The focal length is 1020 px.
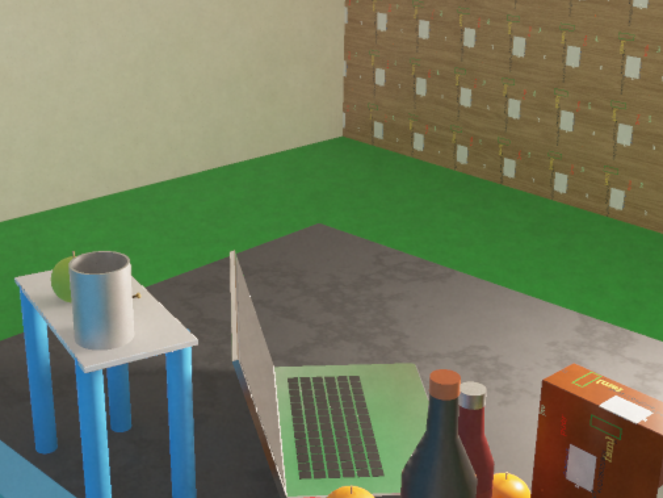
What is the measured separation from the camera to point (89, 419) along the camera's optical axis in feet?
3.791

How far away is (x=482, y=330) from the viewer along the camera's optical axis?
176.8 centimetres

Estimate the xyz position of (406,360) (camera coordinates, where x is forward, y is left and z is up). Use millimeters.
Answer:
(1663, -120, -180)

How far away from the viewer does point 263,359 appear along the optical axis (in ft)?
4.858

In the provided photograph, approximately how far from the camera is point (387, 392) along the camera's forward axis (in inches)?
60.88

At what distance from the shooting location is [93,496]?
1195 millimetres

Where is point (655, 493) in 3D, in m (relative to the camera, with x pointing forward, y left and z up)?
(1.097, -0.338, -0.255)

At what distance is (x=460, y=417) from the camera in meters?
1.129

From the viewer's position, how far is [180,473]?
1.251 meters

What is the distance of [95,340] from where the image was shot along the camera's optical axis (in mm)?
1145

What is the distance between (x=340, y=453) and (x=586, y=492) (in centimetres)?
35.2

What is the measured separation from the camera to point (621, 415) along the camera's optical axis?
110.5 cm

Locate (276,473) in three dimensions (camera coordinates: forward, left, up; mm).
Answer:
(1285, 69, -280)
